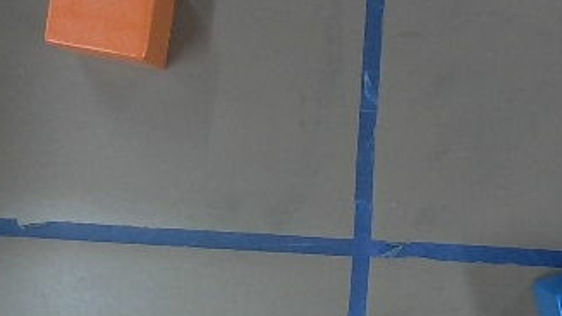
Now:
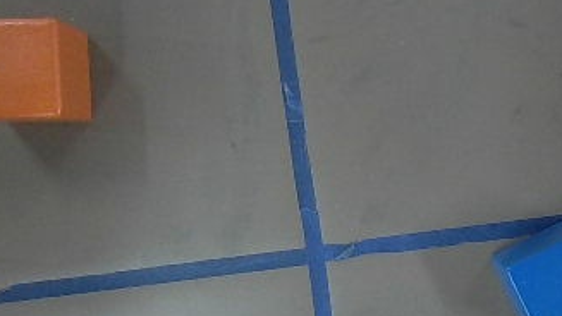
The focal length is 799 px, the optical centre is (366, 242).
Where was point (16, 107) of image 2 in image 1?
[100, 40]
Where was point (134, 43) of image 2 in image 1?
[223, 1]
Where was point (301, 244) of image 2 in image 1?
[350, 235]
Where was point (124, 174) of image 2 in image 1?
[186, 130]
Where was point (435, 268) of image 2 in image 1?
[477, 283]
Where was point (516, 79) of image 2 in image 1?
out of view
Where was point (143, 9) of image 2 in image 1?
out of view
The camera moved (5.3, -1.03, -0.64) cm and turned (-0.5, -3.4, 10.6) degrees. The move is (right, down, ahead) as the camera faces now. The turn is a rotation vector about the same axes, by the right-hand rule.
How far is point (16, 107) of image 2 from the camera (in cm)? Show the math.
Match in image 1: (100, 40)
Lens distortion: small
Without the rotation = (100, 40) rotated by (0.5, 3.4, -10.6) degrees = (119, 84)
Parallax in x = 119 - 16 = 103 px
Pixels from centre = 119 - 366 = -247 px
Depth = (focal length * move right - pixels from centre * move ahead) / parallax = (799 * 5.3 - (-247) * (-0.64)) / 103 = (4234.7 - 158.08) / 103 = 4076.62 / 103 = 39.6 cm
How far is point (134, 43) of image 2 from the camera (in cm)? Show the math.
Match in image 1: (223, 1)
Lens distortion: small
Without the rotation = (223, 1) rotated by (0.5, 3.4, -10.6) degrees = (229, 22)
Parallax in x = 229 - 134 = 95 px
Pixels from centre = 229 - 366 = -137 px
Depth = (focal length * move right - pixels from centre * move ahead) / parallax = (799 * 5.3 - (-137) * (-0.64)) / 95 = (4234.7 - 87.68) / 95 = 4147.02 / 95 = 43.7 cm
